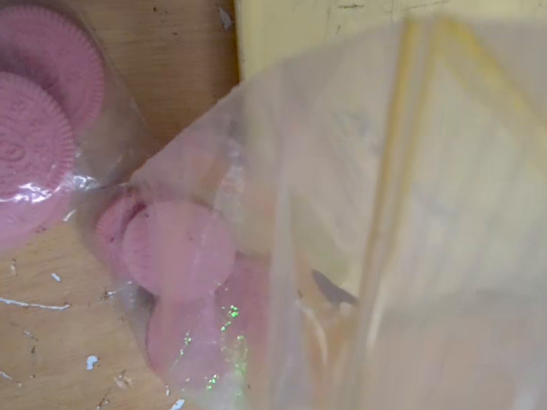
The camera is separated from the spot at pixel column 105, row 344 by 21.3 cm.
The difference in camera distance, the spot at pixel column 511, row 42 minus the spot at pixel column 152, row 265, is 4.1 cm.
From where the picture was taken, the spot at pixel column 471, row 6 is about 20.9 cm away.
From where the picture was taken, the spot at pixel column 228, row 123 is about 19.4 cm away.
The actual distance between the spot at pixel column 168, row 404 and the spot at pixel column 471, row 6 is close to 22.3 cm.
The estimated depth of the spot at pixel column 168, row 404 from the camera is 23.1 cm.
